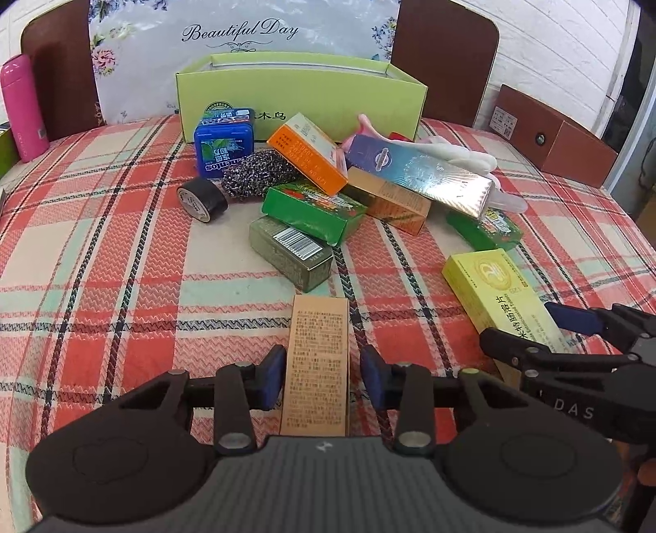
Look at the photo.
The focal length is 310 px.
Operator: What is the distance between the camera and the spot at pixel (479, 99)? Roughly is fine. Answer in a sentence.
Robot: The camera is separated from the spot at pixel (479, 99) by 46 centimeters.
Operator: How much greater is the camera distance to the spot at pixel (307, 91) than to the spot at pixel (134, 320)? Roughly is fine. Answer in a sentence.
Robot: Compared with the spot at pixel (134, 320), the spot at pixel (307, 91) is farther from the lens by 11 centimeters.
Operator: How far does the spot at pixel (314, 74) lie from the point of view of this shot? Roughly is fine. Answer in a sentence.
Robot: The distance from the camera to the spot at pixel (314, 74) is 26 centimeters.
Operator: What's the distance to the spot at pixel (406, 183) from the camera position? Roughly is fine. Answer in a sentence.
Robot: In camera coordinates, the spot at pixel (406, 183) has a depth of 26 centimeters.
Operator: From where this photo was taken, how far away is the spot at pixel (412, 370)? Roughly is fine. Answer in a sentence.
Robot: Relative to the camera, the spot at pixel (412, 370) sits at a depth of 10 centimeters.
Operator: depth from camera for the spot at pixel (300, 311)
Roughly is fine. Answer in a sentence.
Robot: In camera coordinates, the spot at pixel (300, 311) has a depth of 15 centimeters.
